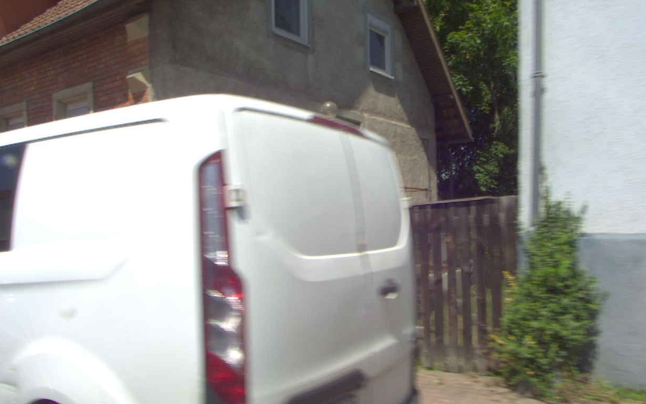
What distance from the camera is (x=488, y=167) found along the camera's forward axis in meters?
15.8

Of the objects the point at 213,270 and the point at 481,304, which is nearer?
the point at 213,270

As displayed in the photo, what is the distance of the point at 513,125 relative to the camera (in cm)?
1834

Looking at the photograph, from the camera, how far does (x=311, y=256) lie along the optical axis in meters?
2.08

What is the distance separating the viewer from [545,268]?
422 cm

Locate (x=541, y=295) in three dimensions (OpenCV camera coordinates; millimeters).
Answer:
(1778, 730, 4149)

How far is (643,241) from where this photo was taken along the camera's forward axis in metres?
4.00

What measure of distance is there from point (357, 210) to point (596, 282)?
2580 mm

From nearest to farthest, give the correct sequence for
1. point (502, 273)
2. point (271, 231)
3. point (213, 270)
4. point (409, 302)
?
point (213, 270) → point (271, 231) → point (409, 302) → point (502, 273)

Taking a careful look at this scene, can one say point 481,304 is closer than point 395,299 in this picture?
No

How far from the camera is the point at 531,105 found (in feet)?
15.1

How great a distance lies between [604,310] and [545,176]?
119cm

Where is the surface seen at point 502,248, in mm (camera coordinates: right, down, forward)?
(1652, 413, 4740)

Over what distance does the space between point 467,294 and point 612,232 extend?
4.49 feet

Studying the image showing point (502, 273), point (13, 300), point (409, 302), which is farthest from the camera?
point (502, 273)

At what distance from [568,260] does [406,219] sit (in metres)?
2.07

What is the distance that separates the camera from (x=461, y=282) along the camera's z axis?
5.02 metres

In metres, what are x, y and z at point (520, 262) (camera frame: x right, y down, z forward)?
(1.77, 0.52, 4.61)

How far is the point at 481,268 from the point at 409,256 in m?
2.25

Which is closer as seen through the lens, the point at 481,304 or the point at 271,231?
the point at 271,231

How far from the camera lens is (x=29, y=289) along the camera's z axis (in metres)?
2.26

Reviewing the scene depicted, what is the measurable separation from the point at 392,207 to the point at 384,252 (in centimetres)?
27

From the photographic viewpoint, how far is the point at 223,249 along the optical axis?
1855mm
